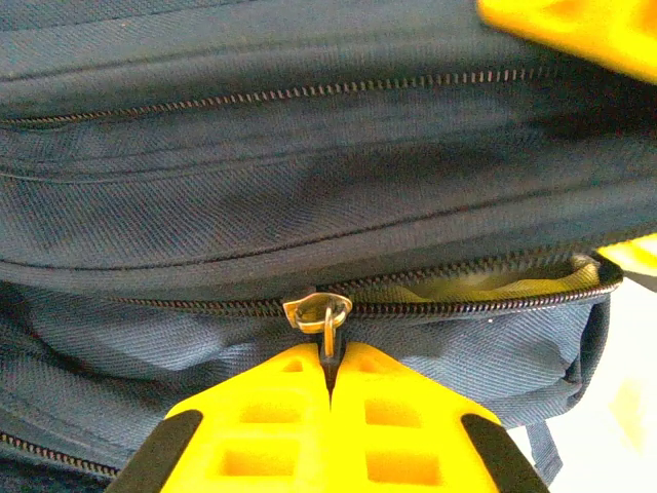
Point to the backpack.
(308,175)
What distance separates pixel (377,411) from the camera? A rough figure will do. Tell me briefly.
Somewhere near 7 cm.
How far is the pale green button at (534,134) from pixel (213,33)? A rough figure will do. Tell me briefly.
I don't see a pale green button.
